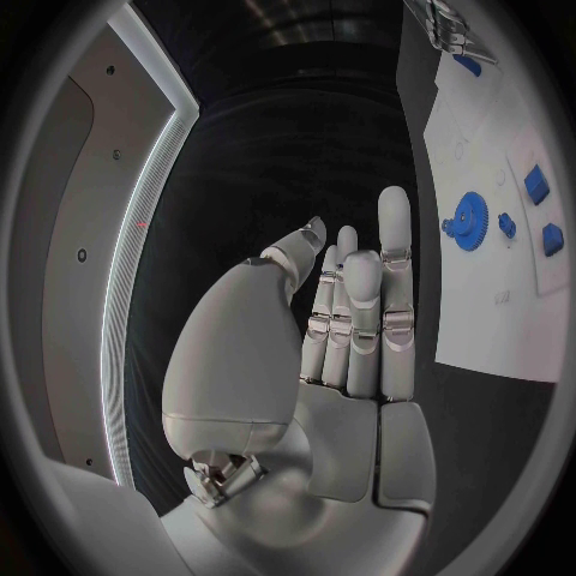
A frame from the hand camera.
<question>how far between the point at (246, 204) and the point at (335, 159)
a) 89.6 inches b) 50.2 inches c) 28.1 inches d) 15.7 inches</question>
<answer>d</answer>
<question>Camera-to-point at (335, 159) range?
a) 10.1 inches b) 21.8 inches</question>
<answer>b</answer>
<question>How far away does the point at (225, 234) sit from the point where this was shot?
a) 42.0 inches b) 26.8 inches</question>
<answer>b</answer>
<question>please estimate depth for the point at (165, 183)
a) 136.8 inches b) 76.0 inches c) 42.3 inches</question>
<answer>c</answer>
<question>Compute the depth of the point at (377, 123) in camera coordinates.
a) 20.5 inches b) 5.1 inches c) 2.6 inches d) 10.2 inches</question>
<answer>a</answer>
